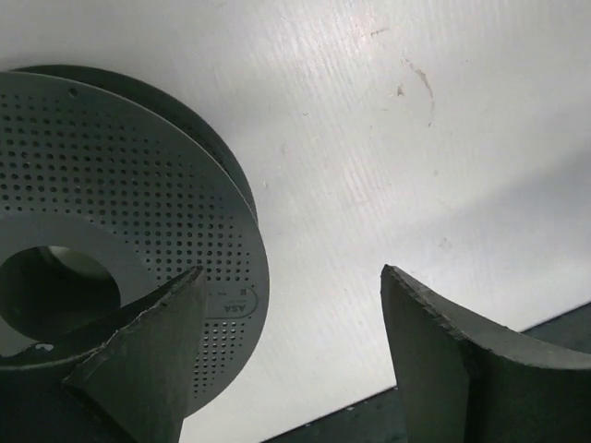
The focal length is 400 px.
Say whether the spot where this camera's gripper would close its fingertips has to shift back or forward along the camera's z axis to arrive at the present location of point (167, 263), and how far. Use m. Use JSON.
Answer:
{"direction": "forward", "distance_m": 0.039}

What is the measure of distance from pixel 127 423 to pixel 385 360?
0.287 metres

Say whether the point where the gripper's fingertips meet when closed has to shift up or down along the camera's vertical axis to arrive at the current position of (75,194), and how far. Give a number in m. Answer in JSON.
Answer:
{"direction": "up", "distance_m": 0.033}

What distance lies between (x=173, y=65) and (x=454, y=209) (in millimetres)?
207

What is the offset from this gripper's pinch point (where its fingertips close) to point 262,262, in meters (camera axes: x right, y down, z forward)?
(-0.016, -0.001, 0.049)

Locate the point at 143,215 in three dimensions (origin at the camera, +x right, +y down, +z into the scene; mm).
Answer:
(-67, -2, 177)

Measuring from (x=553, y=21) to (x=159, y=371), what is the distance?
29.0cm

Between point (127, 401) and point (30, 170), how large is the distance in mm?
124

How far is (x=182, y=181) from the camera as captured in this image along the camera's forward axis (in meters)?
0.174

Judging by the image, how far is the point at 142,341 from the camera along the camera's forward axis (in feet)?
0.278

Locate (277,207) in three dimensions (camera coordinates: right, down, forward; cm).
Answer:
(-1.2, -0.9, 26.3)

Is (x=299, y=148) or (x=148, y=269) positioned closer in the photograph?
(x=148, y=269)

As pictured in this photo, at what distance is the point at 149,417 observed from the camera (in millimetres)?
88

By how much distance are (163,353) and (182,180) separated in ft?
0.303

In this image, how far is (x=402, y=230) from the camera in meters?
0.285

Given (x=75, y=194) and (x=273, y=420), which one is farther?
(x=273, y=420)

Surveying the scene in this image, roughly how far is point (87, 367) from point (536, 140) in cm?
30.1

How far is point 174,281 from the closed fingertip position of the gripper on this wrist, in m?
0.046

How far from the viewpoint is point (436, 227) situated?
289mm

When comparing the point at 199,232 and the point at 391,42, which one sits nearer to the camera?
the point at 199,232

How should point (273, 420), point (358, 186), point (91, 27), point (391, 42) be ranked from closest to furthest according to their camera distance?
1. point (91, 27)
2. point (391, 42)
3. point (358, 186)
4. point (273, 420)

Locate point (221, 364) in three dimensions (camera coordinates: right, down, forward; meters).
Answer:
(-0.041, 0.078, 0.218)

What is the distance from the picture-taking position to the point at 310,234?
10.84 inches

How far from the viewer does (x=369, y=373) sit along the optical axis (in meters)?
0.336

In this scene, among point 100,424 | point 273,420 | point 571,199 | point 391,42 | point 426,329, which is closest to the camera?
point 100,424

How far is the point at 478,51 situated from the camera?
0.801ft

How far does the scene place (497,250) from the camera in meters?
0.305
